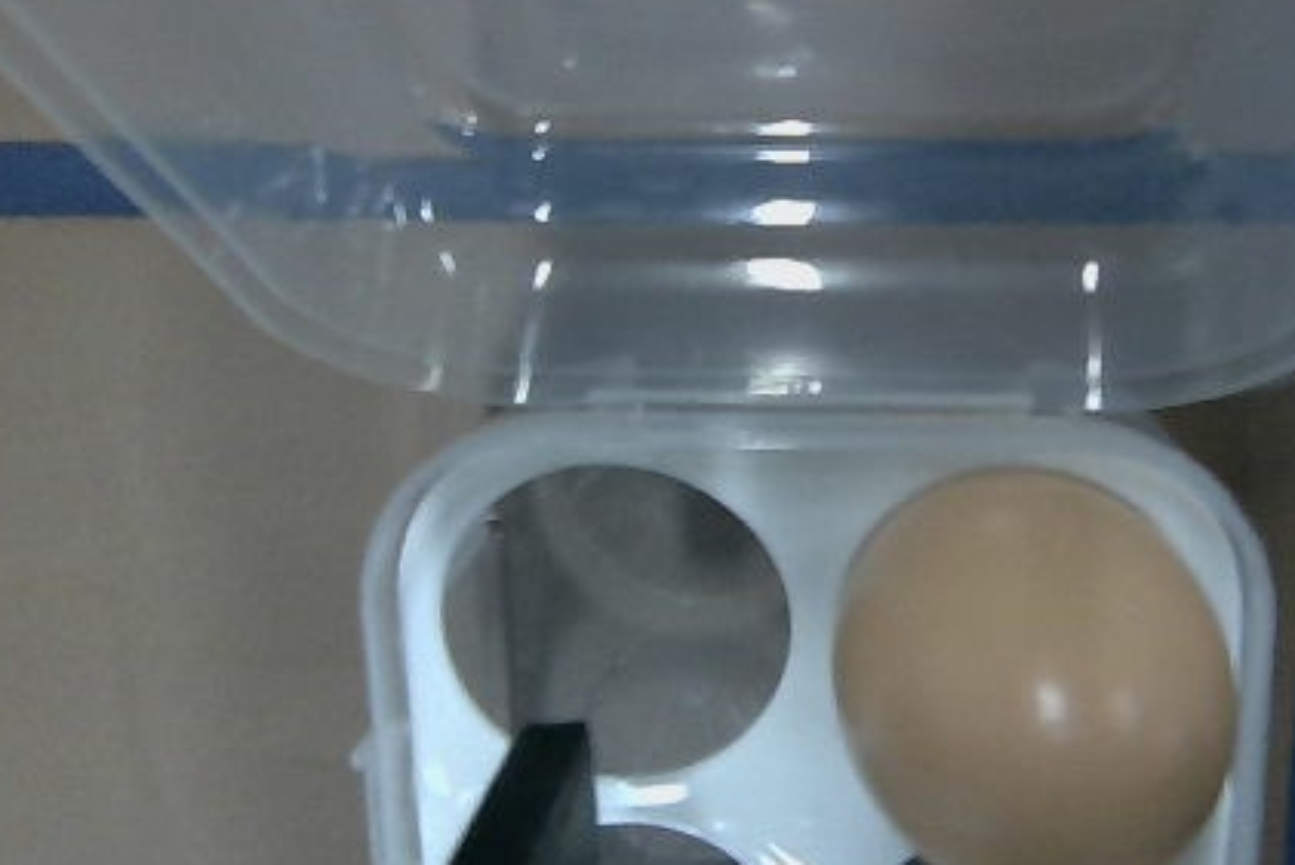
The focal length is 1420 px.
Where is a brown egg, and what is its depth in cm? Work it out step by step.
Position in the image: (1038, 703)
Edges: (878, 794), (1188, 577)
Size in pixels = sqrt((1188 - 878)**2 + (794 - 577)**2) = 378 px
True size ~ 3.8 cm
Distance = focal length * true size / size in pixels = 1420 * 3.8 / 378 = 14.3 cm
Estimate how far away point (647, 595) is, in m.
0.18
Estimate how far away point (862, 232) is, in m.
0.18
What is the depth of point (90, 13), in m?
0.18
